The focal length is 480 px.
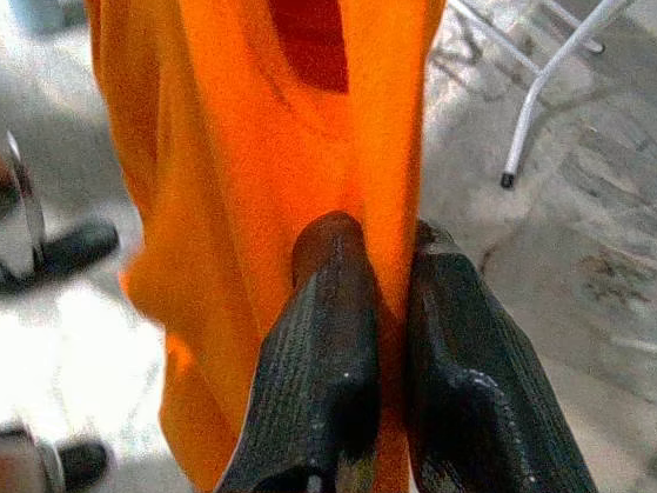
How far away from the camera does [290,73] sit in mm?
94

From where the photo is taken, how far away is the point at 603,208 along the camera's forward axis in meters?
1.012

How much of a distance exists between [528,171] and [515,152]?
71mm

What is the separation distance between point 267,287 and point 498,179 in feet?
3.174

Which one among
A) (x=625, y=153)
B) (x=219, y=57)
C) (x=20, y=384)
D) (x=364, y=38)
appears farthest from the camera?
(x=625, y=153)

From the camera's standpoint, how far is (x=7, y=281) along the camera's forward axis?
2.288ft

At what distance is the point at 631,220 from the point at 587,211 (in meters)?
0.114

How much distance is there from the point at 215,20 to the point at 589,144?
1174mm

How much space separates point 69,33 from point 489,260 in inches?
34.71

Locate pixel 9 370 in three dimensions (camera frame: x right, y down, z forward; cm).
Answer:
(-44.8, 17.3, 69.2)

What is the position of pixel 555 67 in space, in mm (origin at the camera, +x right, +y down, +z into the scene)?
(440, -346, 897)

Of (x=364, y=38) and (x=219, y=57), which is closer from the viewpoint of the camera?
(x=364, y=38)

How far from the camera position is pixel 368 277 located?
6.7cm

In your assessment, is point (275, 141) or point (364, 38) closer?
point (364, 38)

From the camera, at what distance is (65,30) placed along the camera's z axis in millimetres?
864

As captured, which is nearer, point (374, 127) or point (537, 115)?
point (374, 127)

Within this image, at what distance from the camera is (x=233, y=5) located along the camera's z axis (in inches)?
3.41

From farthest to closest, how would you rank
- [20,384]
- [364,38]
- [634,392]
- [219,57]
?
[634,392], [20,384], [219,57], [364,38]

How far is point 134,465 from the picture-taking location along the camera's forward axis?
687mm

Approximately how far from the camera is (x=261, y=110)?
92 millimetres

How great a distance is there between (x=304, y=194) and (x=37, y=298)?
0.766 metres

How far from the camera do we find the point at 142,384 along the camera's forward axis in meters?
0.719

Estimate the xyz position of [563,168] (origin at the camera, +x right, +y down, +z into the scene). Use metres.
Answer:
(0.516, -0.170, 1.024)
